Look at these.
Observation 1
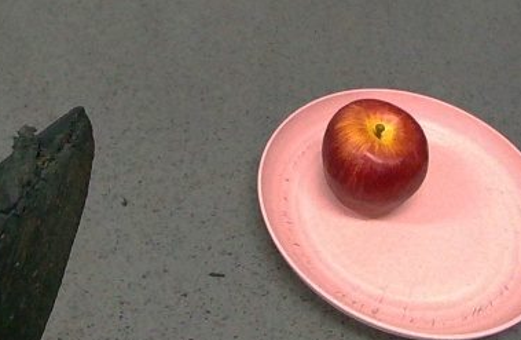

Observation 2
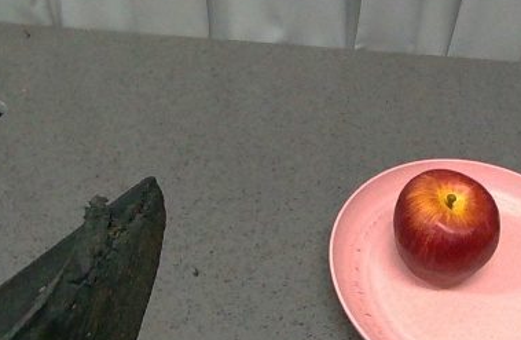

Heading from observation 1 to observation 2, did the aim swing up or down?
up
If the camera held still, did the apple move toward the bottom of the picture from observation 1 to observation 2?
yes
